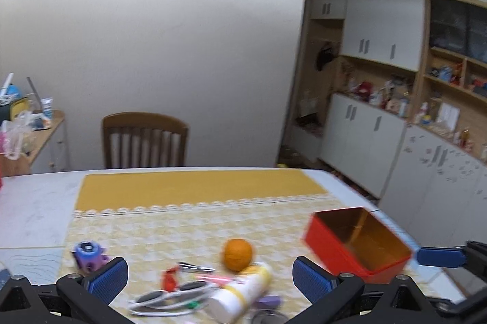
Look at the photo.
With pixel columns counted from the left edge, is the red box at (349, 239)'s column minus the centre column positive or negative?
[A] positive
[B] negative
A
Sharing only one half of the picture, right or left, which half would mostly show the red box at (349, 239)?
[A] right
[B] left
A
